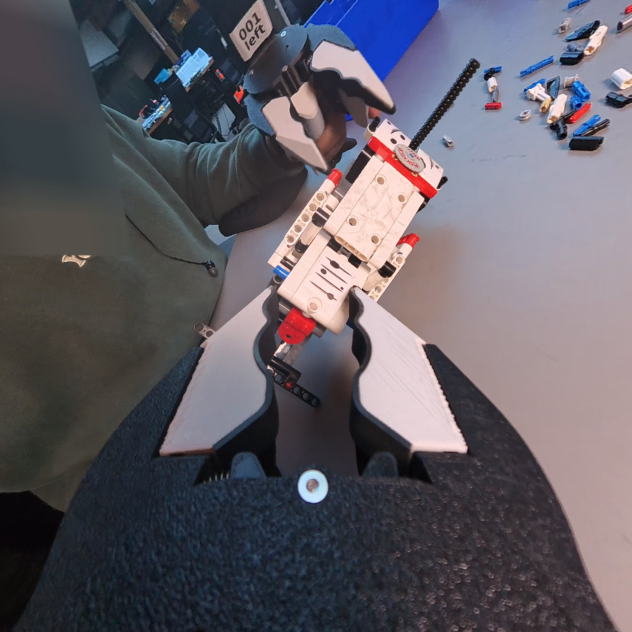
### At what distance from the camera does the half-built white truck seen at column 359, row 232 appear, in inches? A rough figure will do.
6 in.

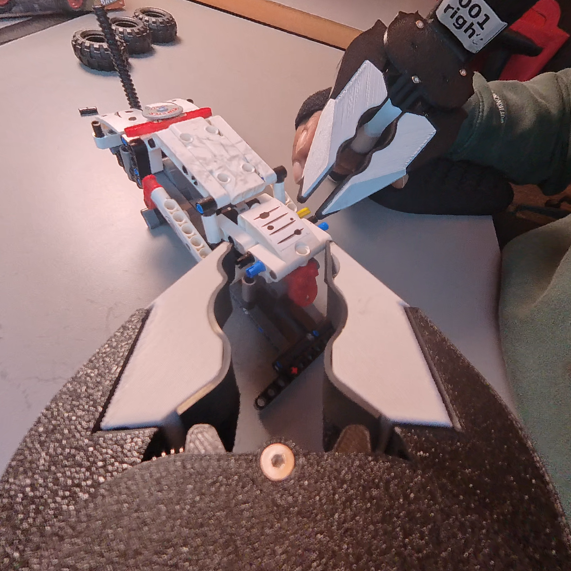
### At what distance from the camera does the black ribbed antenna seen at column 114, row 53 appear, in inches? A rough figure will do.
7 in.

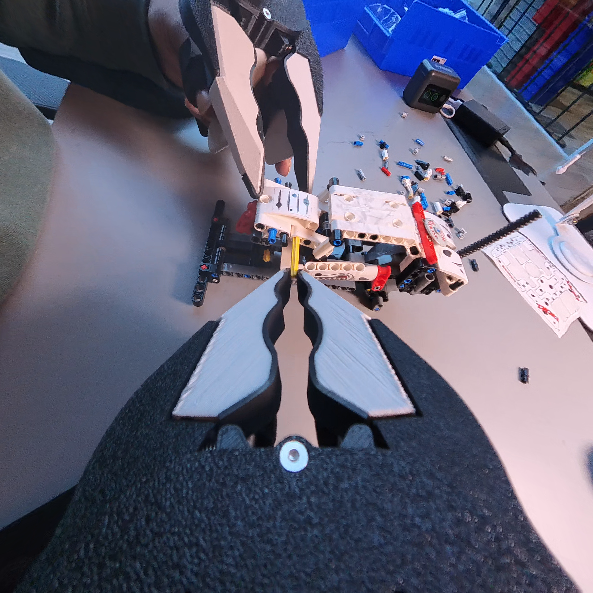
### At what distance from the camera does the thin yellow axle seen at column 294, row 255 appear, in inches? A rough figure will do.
6 in.

